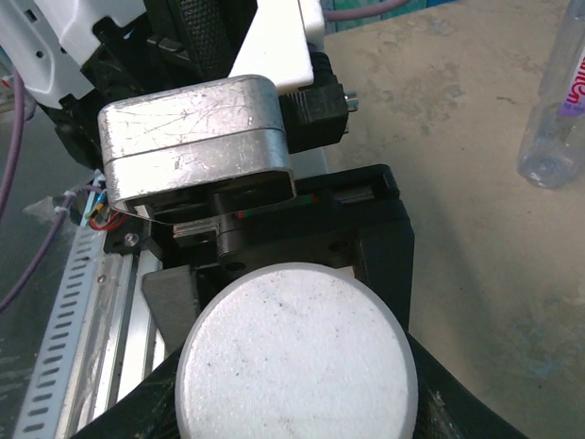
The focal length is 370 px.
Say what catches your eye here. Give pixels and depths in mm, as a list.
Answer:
- white cap (294, 359): 61 mm

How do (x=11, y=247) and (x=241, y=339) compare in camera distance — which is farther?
(x=11, y=247)

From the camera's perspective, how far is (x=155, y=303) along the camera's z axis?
0.128m

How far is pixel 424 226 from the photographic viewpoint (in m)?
0.341

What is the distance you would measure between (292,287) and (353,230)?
7.2 cm

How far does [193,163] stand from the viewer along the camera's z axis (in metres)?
0.078

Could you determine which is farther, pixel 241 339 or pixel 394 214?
pixel 394 214

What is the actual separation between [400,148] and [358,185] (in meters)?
0.284

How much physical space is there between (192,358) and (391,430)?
0.112 feet

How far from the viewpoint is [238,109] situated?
7.9cm

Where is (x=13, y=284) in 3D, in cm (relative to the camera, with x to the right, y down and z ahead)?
(-31.0, 7.2, 40.9)

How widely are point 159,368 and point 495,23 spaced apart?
622 mm

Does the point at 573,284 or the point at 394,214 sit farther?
the point at 573,284

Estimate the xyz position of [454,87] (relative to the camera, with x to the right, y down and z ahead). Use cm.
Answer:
(19.9, -16.3, 44.9)

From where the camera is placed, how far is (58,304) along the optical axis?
377 mm

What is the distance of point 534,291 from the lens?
285 mm

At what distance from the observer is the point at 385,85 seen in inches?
18.96

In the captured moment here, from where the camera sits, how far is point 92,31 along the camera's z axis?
0.202 meters
